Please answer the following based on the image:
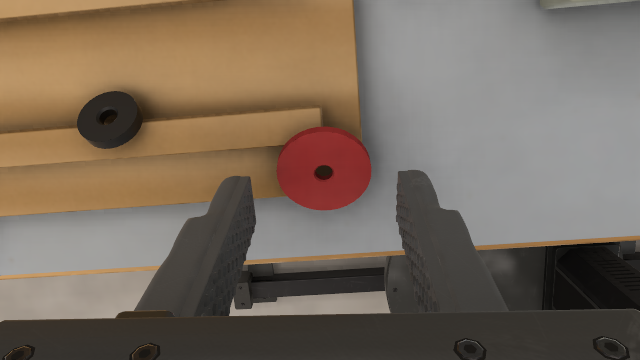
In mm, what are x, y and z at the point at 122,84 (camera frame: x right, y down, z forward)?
(-78, -38, 175)

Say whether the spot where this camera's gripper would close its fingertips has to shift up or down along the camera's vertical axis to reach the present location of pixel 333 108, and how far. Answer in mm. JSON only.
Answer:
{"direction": "up", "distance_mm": 34}

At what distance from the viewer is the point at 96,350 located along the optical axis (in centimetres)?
7.1

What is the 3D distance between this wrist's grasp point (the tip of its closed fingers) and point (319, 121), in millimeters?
29

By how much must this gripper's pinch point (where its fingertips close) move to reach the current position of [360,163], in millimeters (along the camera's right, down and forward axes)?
(14, -13, 7)

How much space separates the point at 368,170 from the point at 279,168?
1.36 inches

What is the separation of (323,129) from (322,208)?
0.118ft

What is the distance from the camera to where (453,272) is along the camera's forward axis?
103 mm

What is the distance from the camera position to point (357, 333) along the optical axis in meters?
0.072

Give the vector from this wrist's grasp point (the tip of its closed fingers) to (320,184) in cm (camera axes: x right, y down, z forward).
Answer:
(-0.2, -0.5, 1.2)

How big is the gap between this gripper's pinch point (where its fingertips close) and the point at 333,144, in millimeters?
20

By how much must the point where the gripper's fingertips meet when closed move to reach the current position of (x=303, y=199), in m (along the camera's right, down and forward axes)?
(-0.008, 0.002, 0.017)

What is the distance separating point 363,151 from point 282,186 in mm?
35

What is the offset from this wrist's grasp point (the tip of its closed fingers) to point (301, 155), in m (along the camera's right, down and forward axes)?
(-0.009, -0.016, 0.005)

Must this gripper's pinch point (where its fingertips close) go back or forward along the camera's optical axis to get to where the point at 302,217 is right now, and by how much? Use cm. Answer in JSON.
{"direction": "forward", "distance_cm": 3.3}

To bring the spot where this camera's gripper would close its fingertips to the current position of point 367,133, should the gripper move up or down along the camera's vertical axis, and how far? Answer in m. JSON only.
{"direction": "up", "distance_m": 0.026}

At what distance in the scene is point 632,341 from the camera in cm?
6.7

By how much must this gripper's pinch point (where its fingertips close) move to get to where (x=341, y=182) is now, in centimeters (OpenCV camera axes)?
(0.7, -0.5, 1.2)

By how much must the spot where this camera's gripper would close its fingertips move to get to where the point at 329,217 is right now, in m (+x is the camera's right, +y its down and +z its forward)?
(0.002, 0.010, 0.033)

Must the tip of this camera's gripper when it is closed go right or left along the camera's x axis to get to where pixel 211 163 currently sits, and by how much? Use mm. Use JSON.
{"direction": "left", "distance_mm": 46}
